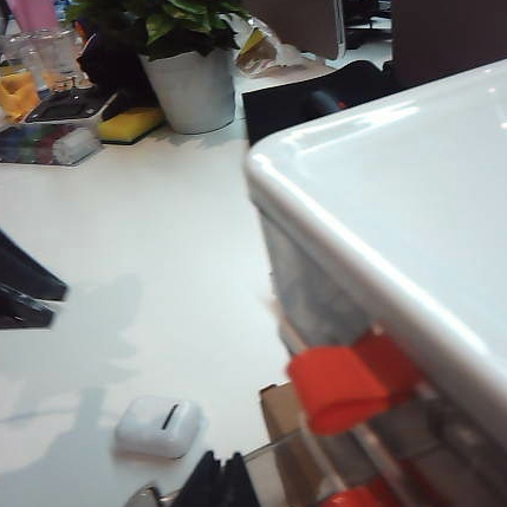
Can you estimate how wide the plant pot @ 193,84 actually is in centimeters? Tell me briefly.
Roughly 12.9 centimeters.
Report the depth value at the plant pot @ 193,84. In centimeters, please. Answer in a sentence.
It's about 88.0 centimeters away.
Please estimate how far the plant pot @ 193,84 lies from the potted plant @ 175,24. In centimeters, please. Tell me briefly.
10.4 centimeters
